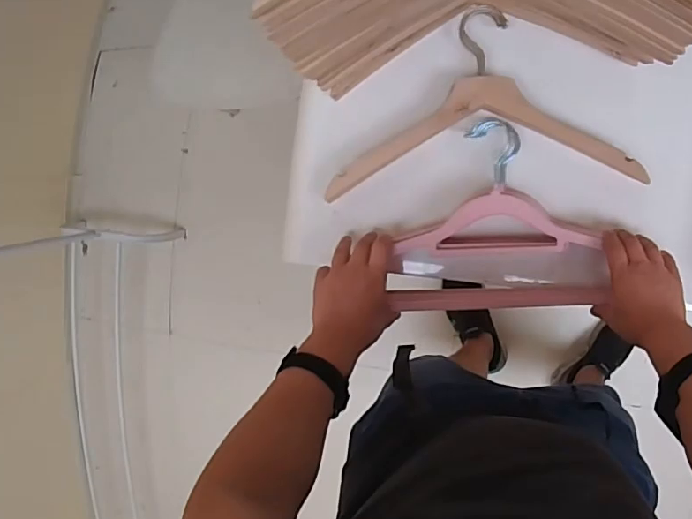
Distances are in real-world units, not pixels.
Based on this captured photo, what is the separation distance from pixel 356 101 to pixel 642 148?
0.354 metres

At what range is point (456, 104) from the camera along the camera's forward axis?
588 mm

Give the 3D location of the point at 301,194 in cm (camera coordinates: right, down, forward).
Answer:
(-5.9, -8.3, 69.2)

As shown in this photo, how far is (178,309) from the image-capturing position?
1.468 meters

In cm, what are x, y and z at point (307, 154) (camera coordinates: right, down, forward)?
(-5.3, -13.3, 68.4)

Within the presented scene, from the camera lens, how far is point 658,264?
0.517 meters

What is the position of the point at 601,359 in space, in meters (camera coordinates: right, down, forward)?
(0.589, 0.226, 1.141)

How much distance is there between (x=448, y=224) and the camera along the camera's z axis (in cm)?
60.0

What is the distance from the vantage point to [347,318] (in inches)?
21.20

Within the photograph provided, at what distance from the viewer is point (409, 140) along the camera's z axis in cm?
59.7

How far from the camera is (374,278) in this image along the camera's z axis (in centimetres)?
57.3

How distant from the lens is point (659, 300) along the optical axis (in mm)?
484

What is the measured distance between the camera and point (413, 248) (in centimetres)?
60.6

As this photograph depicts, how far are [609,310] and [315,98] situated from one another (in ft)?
1.467
